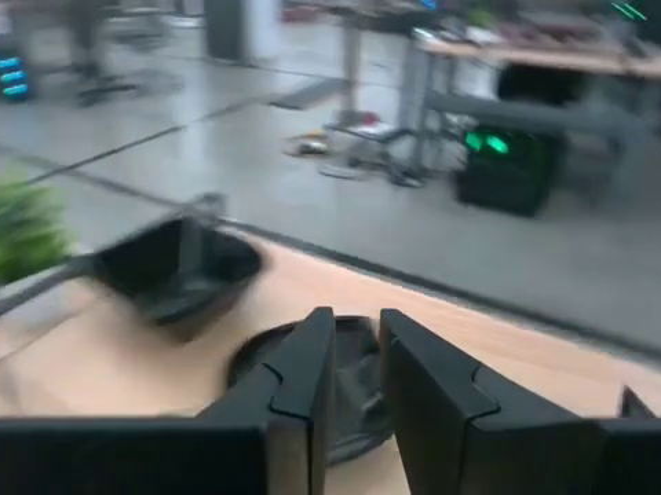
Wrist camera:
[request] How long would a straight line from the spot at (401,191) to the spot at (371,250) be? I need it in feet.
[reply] Looks like 2.1 ft.
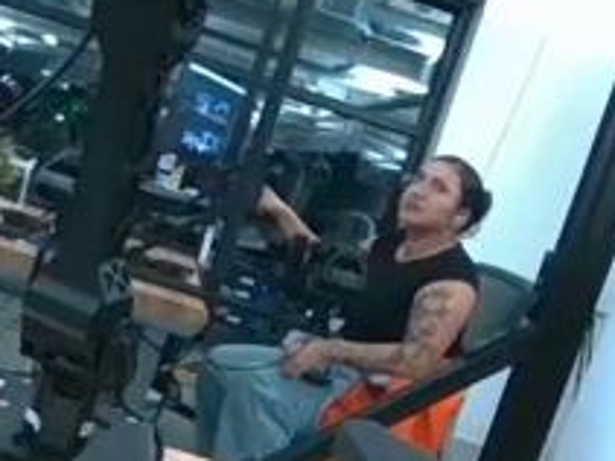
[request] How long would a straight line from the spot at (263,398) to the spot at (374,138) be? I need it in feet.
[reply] Looks like 7.1 ft.
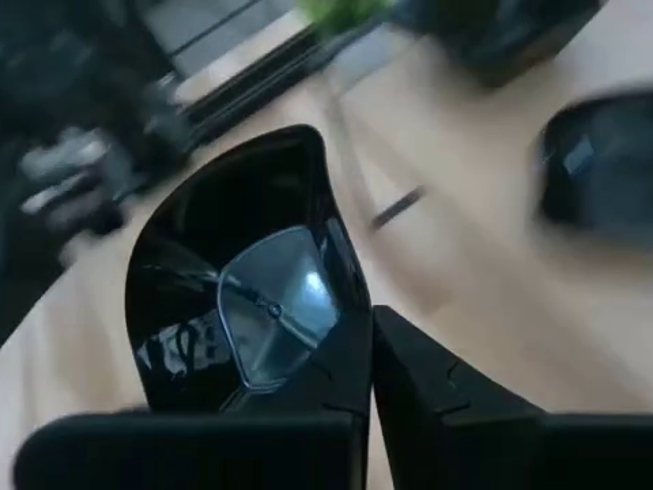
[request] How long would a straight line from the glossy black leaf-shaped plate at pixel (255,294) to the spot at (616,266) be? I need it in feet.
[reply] Looks like 1.1 ft.
